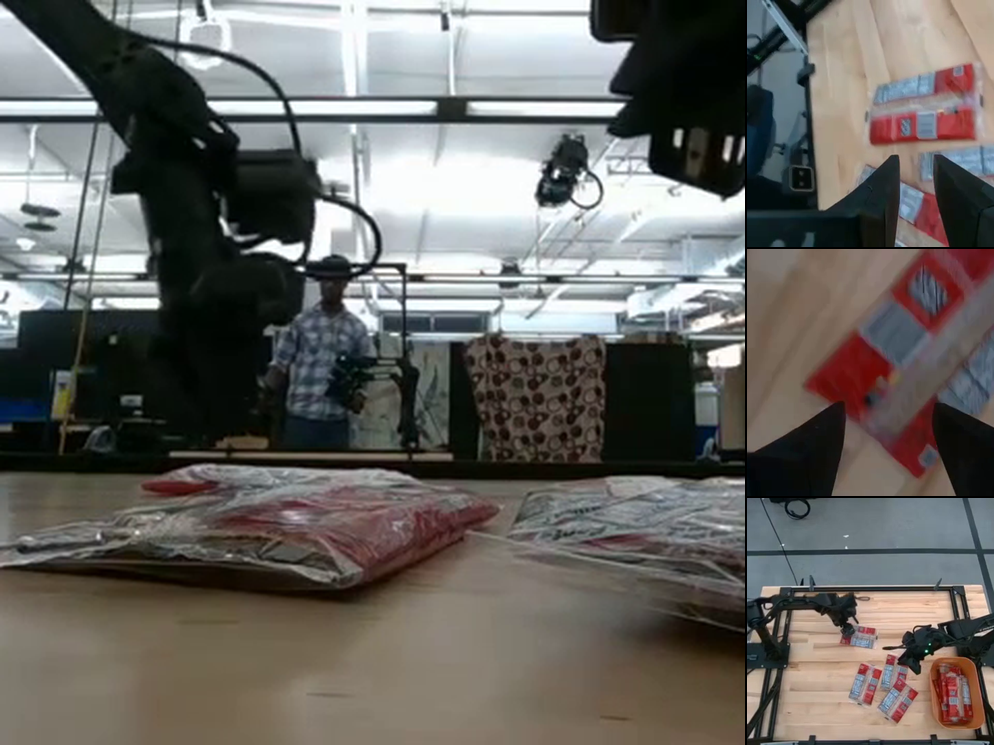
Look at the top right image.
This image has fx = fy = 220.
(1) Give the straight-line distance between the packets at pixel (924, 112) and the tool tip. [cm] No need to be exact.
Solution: ~20 cm.
